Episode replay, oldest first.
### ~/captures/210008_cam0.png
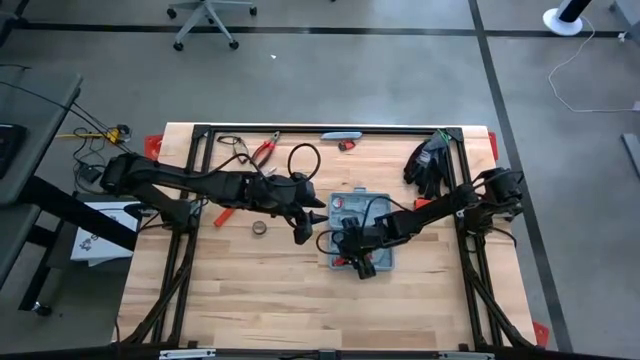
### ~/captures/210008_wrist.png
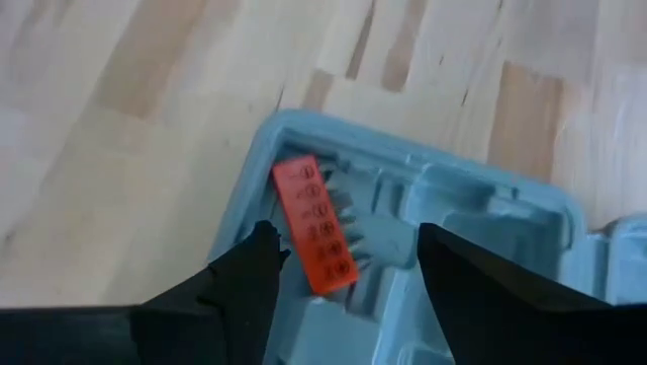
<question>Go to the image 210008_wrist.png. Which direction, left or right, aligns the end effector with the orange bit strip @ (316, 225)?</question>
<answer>left</answer>
